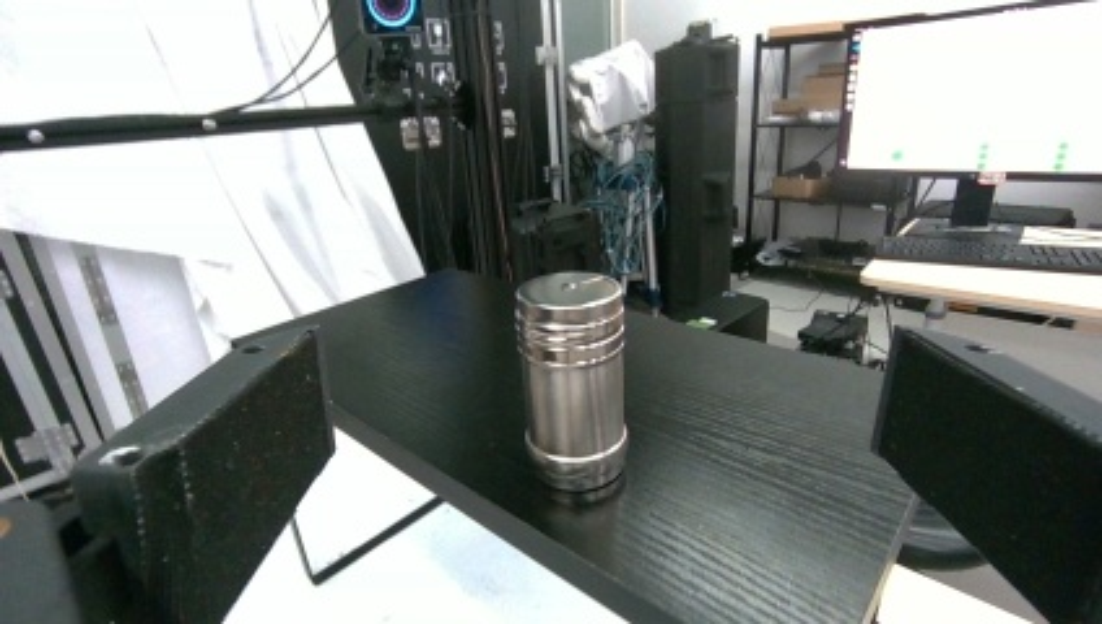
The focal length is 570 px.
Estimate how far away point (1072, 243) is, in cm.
122.3
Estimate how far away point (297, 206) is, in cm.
185.1
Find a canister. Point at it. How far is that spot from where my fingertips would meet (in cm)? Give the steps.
Where the fingertips would meet: at (595, 343), depth ≈ 11.2 cm
Canister: at (573, 386), depth ≈ 20.7 cm
Ahead = object depth - fingertip depth = 20.7 - 11.2 = 9.5 cm
Right of the fingertips ≈ -0.1 cm
Down from the fingertips ≈ 2.1 cm
Total distance = √(ahead² + right² + down²) = √(9.5² + (-0.1)² + 2.1²) = 9.7 cm
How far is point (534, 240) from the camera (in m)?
2.05
